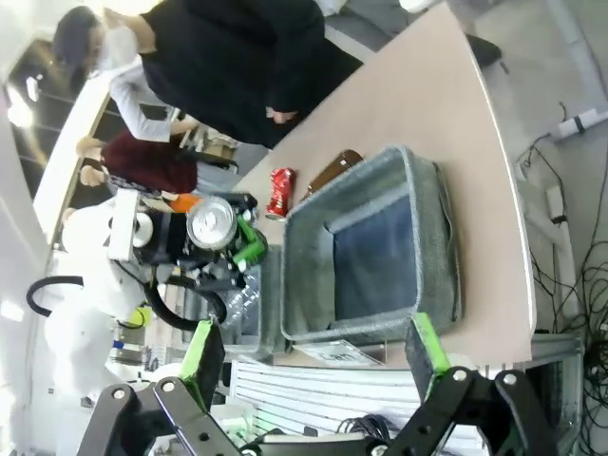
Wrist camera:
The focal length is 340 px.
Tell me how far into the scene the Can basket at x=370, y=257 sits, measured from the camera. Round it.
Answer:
0.52m.
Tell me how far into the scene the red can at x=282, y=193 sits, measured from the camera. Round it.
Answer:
0.79m.
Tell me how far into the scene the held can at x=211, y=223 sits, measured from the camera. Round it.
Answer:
0.36m.
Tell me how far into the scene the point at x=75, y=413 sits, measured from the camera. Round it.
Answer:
4.19m.
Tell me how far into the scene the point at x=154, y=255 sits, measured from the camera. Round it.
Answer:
0.40m.
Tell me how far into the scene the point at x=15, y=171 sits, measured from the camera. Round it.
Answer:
2.75m.
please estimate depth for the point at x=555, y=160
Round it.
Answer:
0.98m.
